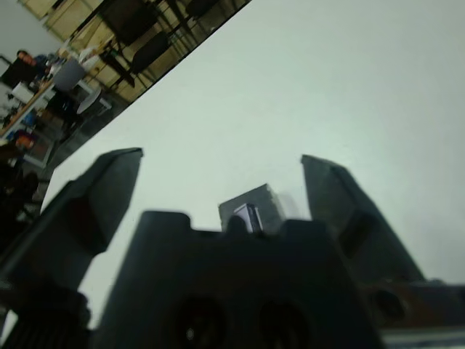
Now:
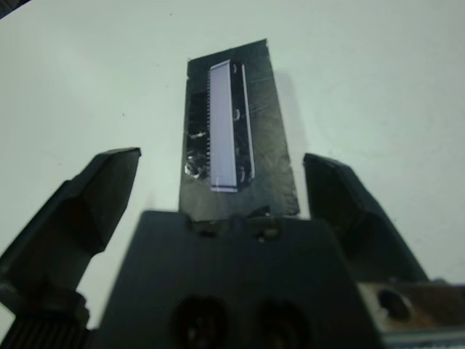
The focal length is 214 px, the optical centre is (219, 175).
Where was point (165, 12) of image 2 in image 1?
[191, 151]
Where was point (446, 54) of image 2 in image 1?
[406, 160]
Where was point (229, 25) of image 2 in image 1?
[238, 157]
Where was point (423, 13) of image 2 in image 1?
[380, 124]
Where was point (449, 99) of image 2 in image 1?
[416, 202]
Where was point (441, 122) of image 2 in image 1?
[413, 223]
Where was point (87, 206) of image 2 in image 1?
on the gripper
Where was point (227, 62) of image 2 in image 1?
[245, 205]
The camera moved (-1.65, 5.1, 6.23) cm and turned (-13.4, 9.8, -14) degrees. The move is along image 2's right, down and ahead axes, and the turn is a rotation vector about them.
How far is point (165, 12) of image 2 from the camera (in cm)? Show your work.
Match in image 1: (191, 151)
Lens distortion: small
With the camera's turn undone = (191, 151) rotated by (13.4, -9.8, 14) degrees = (164, 85)
Shift in y = 85 − 12 = 73 px
Pixels from centre = 85 − 175 = -90 px
Depth = (focal length × move down − pixels from centre × move ahead) / shift = (214 × 5.1 − (-90) × 6.23) / 73 = (1091.4 − (-560.7)) / 73 = 1652.1 / 73 = 22.6 cm
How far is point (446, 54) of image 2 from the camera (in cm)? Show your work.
Match in image 1: (406, 160)
Lens distortion: too large to triangulate
Depth by eye ≈ 12.0 cm
